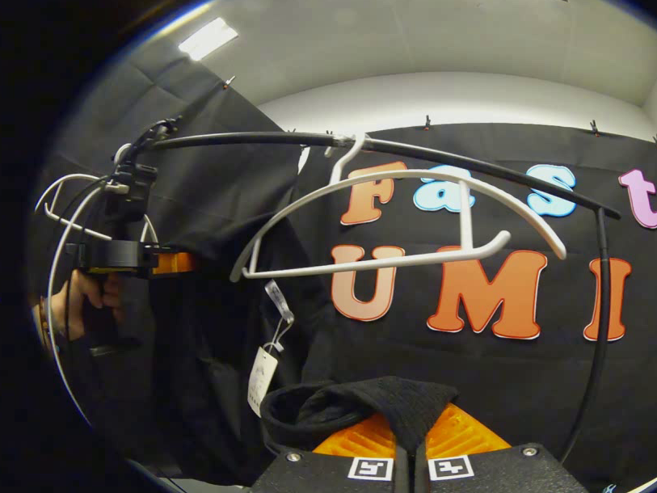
The surface at (344, 194) and the surface at (291, 185) are 38.5 centimetres apart.
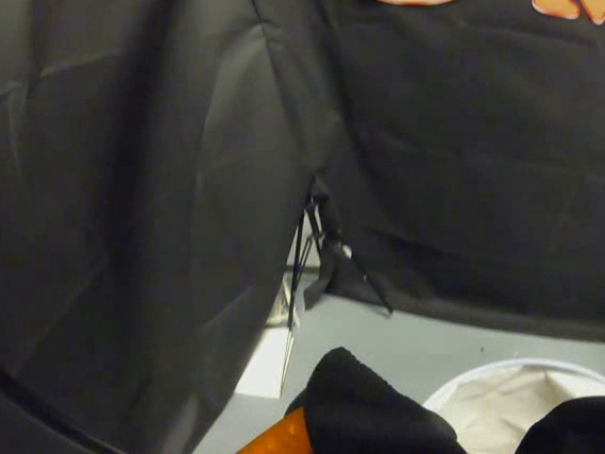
The surface at (575, 144) and the surface at (129, 138) are 93.3 centimetres apart.
